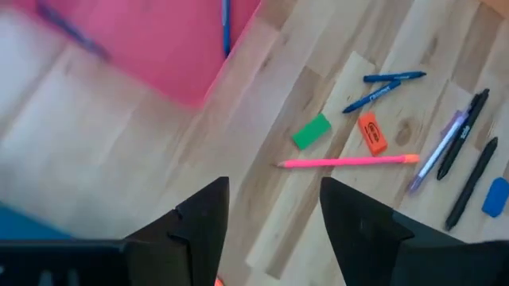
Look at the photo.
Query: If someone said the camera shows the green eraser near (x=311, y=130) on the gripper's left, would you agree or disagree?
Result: Disagree
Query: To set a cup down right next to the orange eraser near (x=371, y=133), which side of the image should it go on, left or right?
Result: Right
